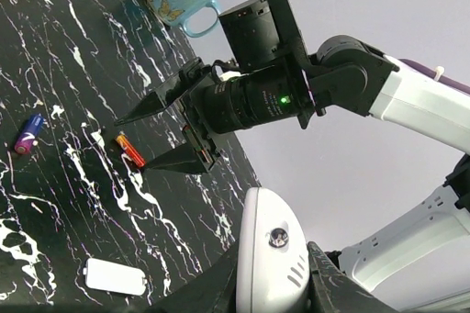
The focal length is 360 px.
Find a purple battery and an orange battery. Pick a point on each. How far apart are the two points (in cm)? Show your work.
Purple battery: pixel (27, 140), depth ≈ 29.6 cm
Orange battery: pixel (130, 151), depth ≈ 42.4 cm
Offset in the image plane ≈ 3.5 cm
Depth offset = 42.4 - 29.6 = 12.8 cm
Straight-line distance = sqrt(offset in the image plane^2 + depth offset^2) = sqrt(3.5^2 + 12.8^2) = 13.3 cm
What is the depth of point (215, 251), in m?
0.515
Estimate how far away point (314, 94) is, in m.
0.353
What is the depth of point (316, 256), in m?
0.120
